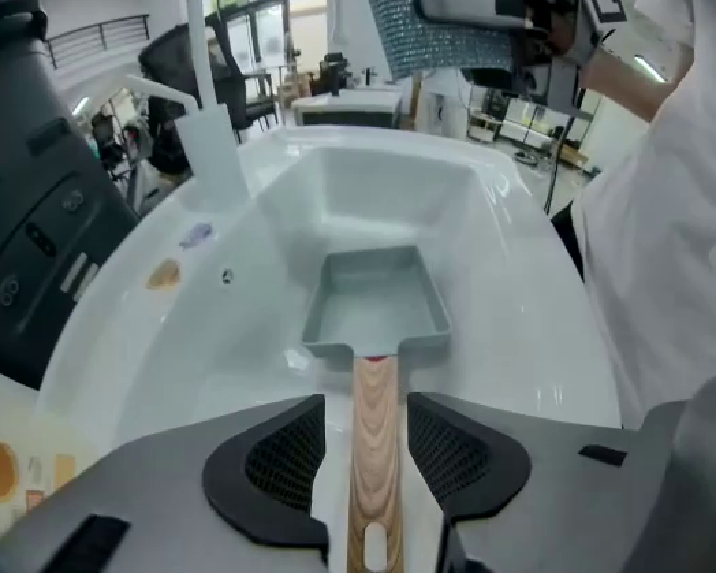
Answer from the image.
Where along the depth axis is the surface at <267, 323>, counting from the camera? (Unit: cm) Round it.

27 centimetres.

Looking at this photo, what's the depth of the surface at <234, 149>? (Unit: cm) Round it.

18 centimetres.

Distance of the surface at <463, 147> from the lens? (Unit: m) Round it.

0.29 metres.

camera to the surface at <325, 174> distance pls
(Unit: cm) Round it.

36 centimetres.

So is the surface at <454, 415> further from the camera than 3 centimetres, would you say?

Yep.

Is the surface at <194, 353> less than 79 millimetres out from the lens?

Nope.

